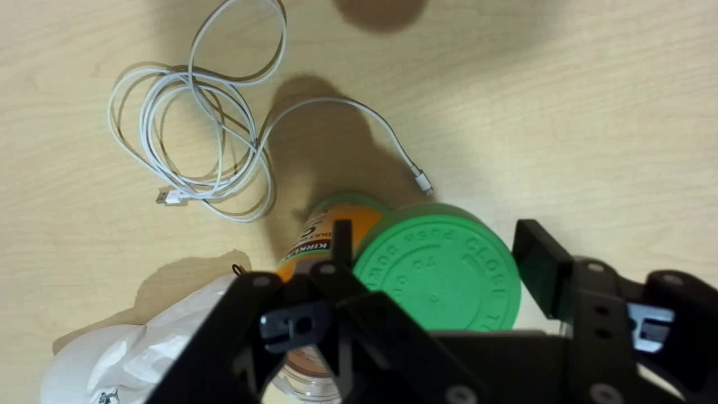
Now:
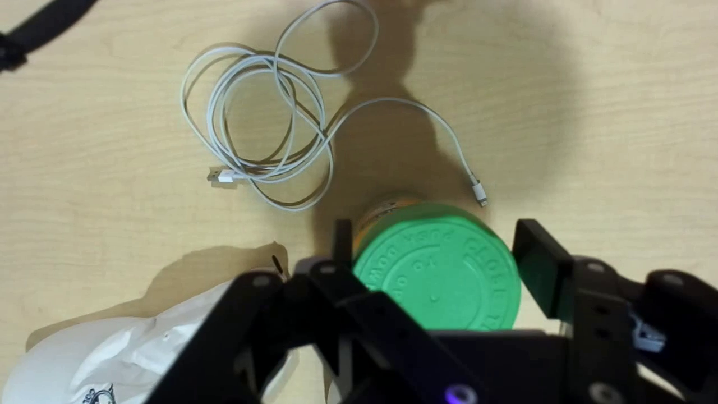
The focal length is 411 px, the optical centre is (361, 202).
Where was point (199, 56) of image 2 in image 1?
[118, 81]
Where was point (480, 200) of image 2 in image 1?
[425, 190]
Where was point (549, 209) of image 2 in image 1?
[499, 190]
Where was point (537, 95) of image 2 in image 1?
[473, 72]
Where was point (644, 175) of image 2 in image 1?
[602, 143]
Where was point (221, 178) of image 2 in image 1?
[168, 200]
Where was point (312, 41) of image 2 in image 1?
[224, 48]
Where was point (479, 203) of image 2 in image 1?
[425, 194]
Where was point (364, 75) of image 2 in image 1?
[285, 76]
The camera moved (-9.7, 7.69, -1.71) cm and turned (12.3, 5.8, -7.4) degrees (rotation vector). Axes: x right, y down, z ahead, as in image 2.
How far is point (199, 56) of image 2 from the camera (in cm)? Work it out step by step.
In image 1: (118, 81)
Lens distortion: small
With the camera's turn undone = (118, 81) rotated by (-12.3, -5.8, 7.4) degrees = (85, 135)
Disparity in x = 85 - 199 = -114 px
Pixels from centre = 85 - 361 = -276 px
Depth = (focal length · move right - pixels from centre · move ahead) / disparity = (411 · (-9.7) - (-276) · (-1.71)) / (-114) = (-3986.7 - 471.96) / (-114) = -4458.66 / (-114) = 39.1 cm
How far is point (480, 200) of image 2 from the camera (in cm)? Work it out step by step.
In image 1: (425, 190)
Lens distortion: small
With the camera's turn undone = (425, 190) rotated by (-12.3, -5.8, 7.4) degrees = (379, 284)
Disparity in x = 379 - 480 = -101 px
Pixels from centre = 379 - 361 = 18 px
Depth = (focal length · move right - pixels from centre · move ahead) / disparity = (411 · (-9.7) - 18 · (-1.71)) / (-101) = (-3986.7 - (-30.78)) / (-101) = -3955.92 / (-101) = 39.2 cm
